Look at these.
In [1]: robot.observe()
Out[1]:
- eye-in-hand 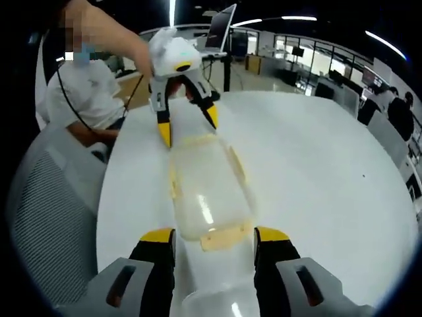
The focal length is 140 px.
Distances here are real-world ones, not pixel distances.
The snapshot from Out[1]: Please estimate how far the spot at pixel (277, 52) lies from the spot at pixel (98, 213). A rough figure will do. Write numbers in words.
five hundred thirty-two centimetres
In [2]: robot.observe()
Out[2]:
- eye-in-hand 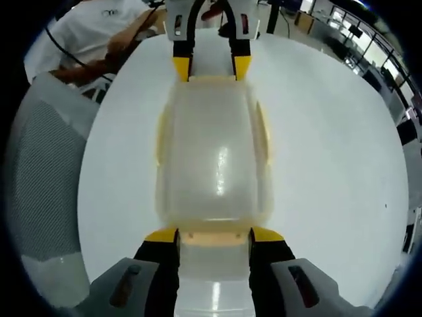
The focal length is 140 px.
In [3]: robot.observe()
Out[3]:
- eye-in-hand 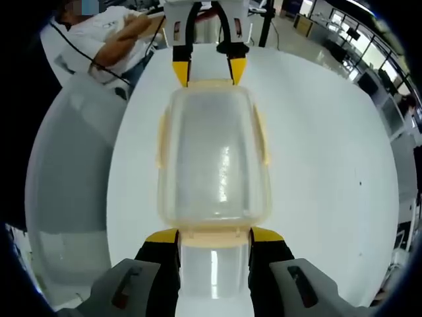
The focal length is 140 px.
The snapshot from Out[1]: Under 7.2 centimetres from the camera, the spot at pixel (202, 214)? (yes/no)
no
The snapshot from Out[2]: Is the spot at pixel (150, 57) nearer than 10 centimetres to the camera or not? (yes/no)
no
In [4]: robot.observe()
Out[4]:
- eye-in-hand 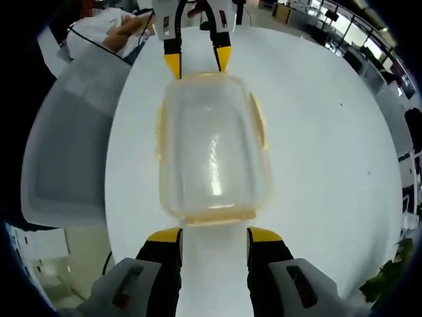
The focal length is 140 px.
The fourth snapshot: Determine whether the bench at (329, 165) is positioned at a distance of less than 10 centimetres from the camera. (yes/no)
no
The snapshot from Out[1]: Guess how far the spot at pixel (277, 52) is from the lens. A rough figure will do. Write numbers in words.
three hundred eighteen centimetres
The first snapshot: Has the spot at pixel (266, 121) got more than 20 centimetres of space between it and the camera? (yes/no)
yes
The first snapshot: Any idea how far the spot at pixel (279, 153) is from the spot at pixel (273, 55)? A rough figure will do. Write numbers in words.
five hundred eight centimetres
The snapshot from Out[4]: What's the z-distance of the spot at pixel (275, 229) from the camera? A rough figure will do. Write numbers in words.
eighteen centimetres
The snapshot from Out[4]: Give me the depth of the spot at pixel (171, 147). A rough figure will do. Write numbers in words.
twenty centimetres
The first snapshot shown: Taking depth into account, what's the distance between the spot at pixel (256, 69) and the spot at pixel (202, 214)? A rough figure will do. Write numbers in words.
four hundred ninety-two centimetres
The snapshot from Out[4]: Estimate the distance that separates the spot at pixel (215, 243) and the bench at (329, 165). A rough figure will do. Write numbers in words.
twenty-five centimetres
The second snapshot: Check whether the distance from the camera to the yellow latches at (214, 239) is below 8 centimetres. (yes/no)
no
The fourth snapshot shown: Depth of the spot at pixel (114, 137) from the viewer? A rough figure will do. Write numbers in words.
twenty-two centimetres
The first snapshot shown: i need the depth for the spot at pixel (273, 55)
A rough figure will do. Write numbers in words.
three hundred thirty-three centimetres
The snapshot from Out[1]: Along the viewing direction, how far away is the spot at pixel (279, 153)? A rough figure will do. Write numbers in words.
twenty-six centimetres
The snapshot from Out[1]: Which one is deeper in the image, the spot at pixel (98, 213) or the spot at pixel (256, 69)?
the spot at pixel (256, 69)
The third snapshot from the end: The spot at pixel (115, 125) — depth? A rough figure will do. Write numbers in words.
sixteen centimetres
